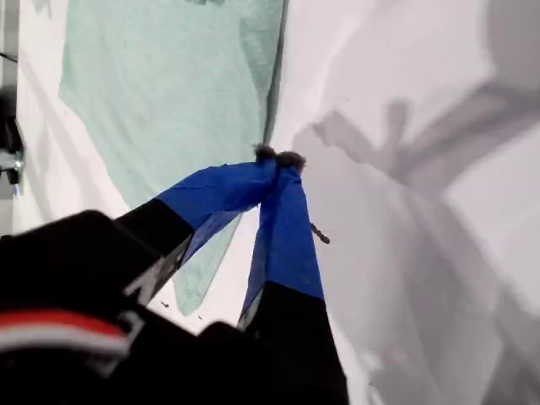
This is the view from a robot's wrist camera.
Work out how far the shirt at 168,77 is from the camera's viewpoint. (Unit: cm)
26.2 cm
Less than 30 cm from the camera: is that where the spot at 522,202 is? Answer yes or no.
yes
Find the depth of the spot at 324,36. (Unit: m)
0.183 m
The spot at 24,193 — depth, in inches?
21.7 in
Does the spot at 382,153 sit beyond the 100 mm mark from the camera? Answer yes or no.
yes
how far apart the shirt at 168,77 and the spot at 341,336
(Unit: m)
0.185 m
